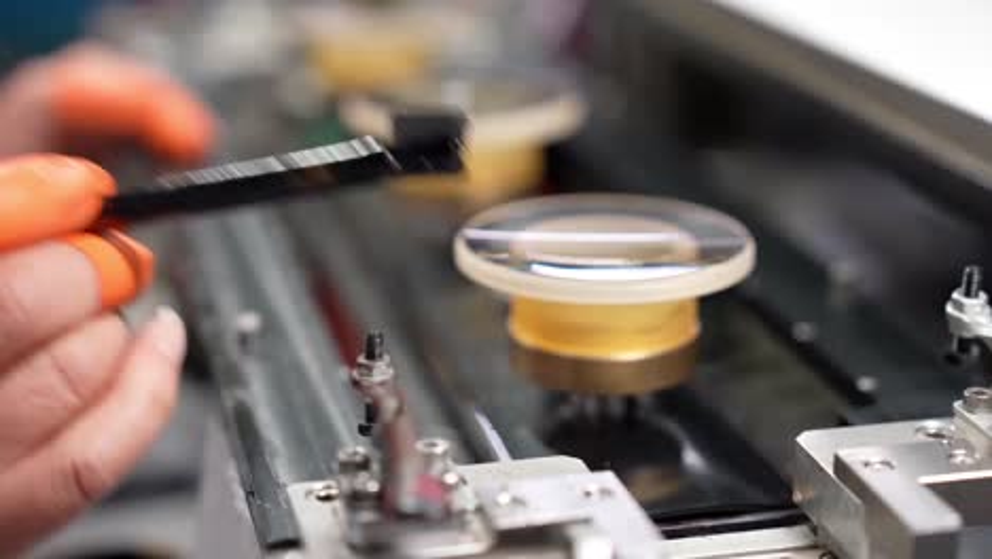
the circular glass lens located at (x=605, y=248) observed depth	47.0 centimeters.
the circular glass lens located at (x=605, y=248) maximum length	6.5 centimeters.
